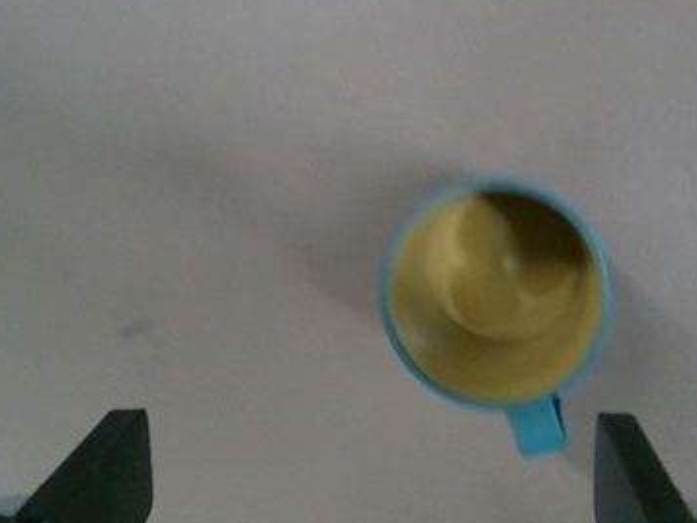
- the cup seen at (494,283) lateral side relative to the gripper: right
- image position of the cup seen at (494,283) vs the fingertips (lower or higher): higher
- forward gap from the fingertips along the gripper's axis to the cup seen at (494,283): 196 millimetres
